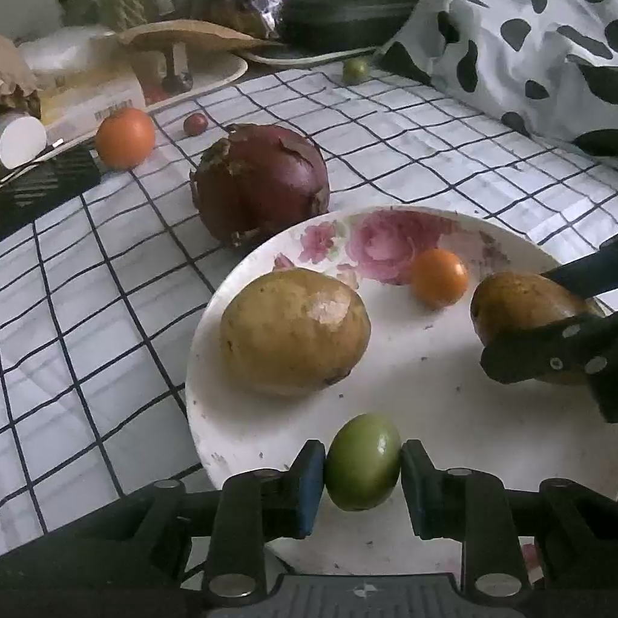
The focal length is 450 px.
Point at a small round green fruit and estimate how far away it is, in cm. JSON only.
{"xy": [362, 471], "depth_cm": 13.8}
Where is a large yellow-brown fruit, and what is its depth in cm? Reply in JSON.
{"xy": [295, 333], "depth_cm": 16.4}
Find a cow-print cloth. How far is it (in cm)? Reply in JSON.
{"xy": [609, 36], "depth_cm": 40.1}
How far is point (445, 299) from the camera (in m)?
0.224
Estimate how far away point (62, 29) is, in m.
0.367
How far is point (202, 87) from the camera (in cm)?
38.3
